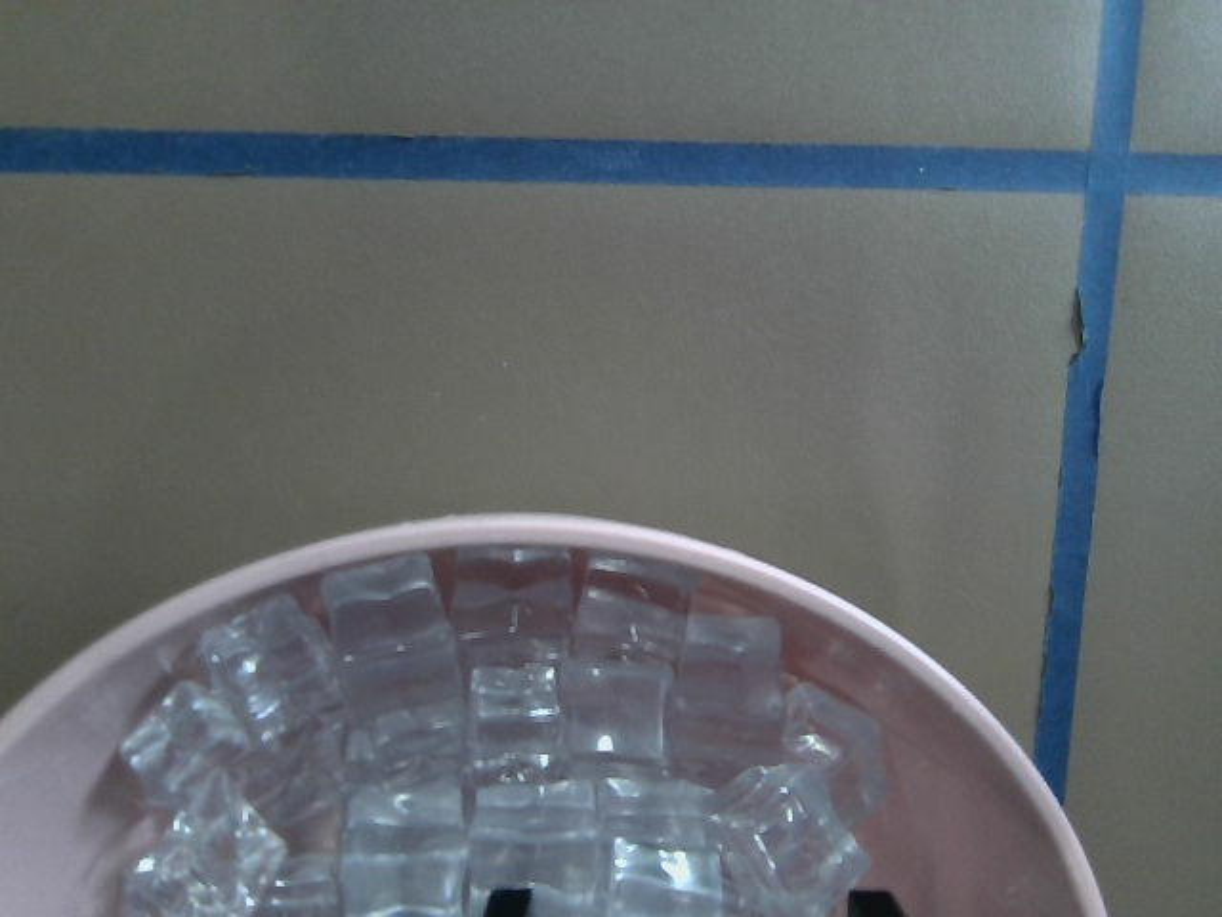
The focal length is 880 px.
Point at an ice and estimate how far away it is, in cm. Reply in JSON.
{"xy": [193, 734], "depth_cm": 16.9}
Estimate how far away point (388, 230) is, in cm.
20.9
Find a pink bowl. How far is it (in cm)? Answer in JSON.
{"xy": [969, 839], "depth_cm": 16.8}
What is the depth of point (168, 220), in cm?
20.5
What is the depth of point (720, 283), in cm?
21.6
